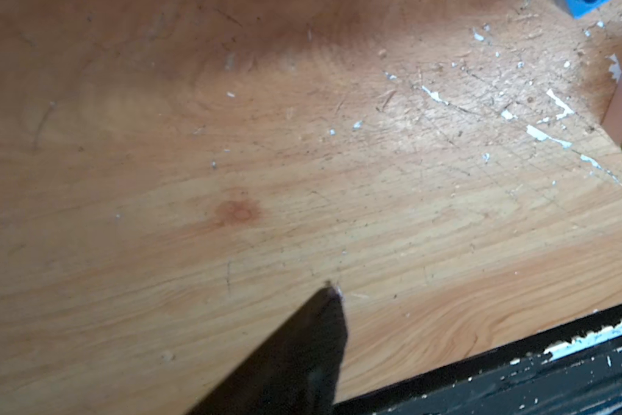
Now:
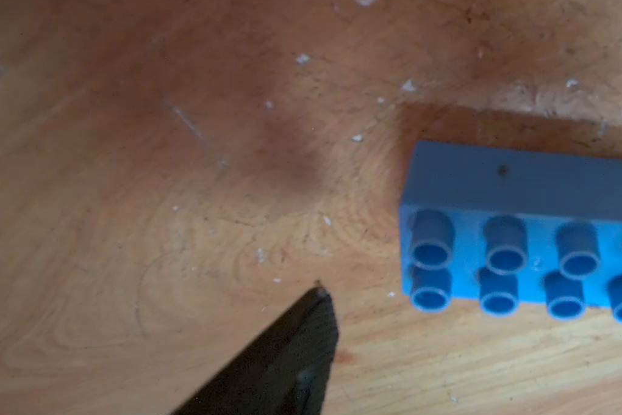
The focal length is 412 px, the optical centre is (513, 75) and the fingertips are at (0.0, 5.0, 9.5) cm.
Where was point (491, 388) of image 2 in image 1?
[381, 277]
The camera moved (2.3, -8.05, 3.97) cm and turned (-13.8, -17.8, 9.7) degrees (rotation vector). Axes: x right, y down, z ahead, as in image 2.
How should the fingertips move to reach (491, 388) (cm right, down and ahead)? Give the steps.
In image 1: (381, 277)
Lens distortion: small
Without the rotation = (381, 277) rotated by (13.8, 17.8, -9.7) degrees = (542, 167)
Shift in y = 167 - 388 = -221 px
Pixels from centre = 167 - 75 = 92 px
Depth = (focal length · move down - pixels from centre · move ahead) / shift = (412 · (-8.05) - 92 · 3.97) / (-221) = (-3316.6 - 365.24) / (-221) = -3681.84 / (-221) = 16.7 cm
Right of the camera ≈ -0.9 cm
Down from the camera ≈ 11.9 cm
From the fingertips = (right, down, depth) - fingertips = (-0.9, 11.9, 16.7) - (0.0, 5.0, 9.5) = (-0.9, 6.9, 7.2) cm
Would closing now pinch that exact spot? no
